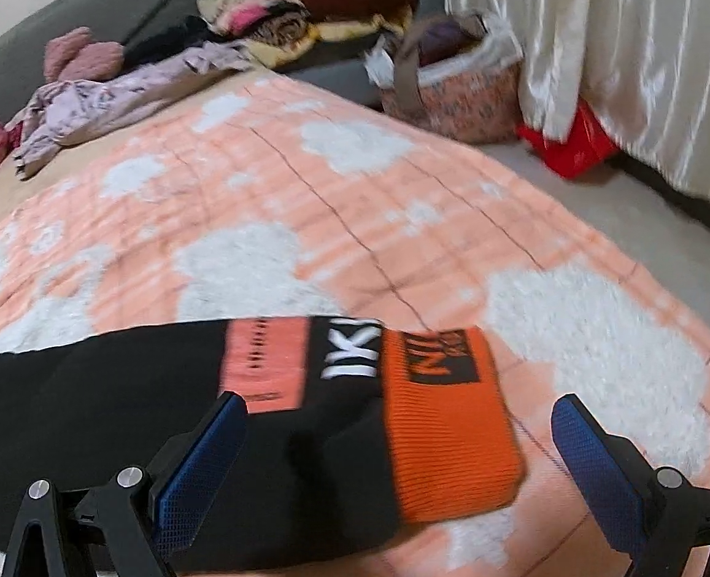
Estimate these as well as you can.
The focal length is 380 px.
quick q: the orange cuff at [453, 430] farther from cam than the patterned bag at [464, 86]? Answer in JSON.
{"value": false}

Checking: how far is the point at [490, 563] from my camera right now in inches? Answer in JSON.
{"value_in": 4.1}

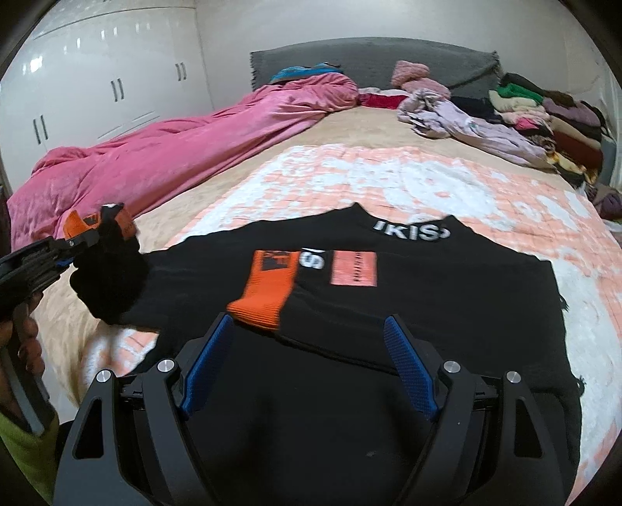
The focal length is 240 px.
quick q: the pink duvet at [175, 147] farther from cam than the black T-shirt at [427, 303]? Answer in JSON.
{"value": true}

Checking: how far is the point at [376, 320] from my camera right now in inches? Answer in JSON.
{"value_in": 6.9}

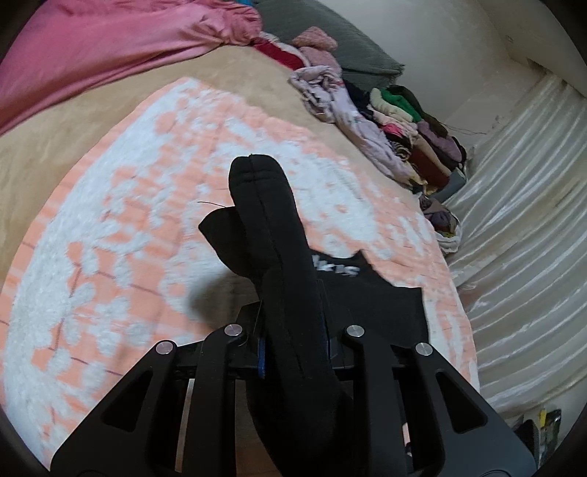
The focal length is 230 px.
quick q: the point at [189, 231] farther from cam than the point at [198, 164]? Answer in JSON.
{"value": false}

Checking: how far is the point at [454, 292] from my camera right now in inches? Answer in JSON.
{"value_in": 23.2}

